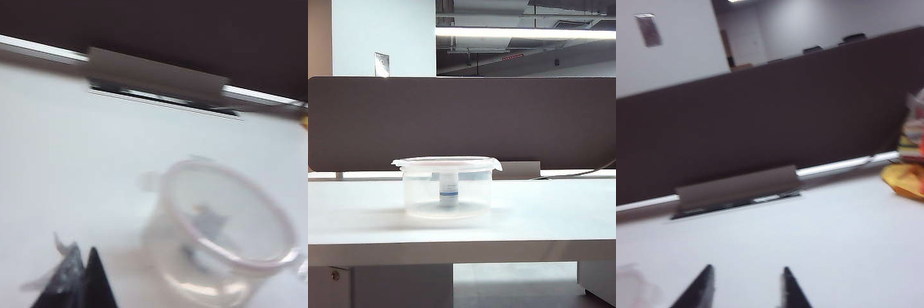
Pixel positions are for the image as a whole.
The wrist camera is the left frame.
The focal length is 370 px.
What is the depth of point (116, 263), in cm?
39.7
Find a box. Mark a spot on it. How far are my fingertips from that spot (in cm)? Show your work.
Where the fingertips would meet: at (84, 261), depth ≈ 9.5 cm
Box: at (180, 275), depth ≈ 41.1 cm
Ahead = object depth - fingertip depth = 41.1 - 9.5 = 31.6 cm
Right of the fingertips ≈ 7.4 cm
Down from the fingertips ≈ 14.2 cm
Total distance = √(ahead² + right² + down²) = √(31.6² + 7.4² + 14.2²) = 35.4 cm
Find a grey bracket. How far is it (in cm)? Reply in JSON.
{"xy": [155, 78], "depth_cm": 85.0}
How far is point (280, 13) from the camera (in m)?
0.847
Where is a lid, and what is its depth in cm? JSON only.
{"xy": [225, 214], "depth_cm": 41.5}
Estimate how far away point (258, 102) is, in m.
1.011
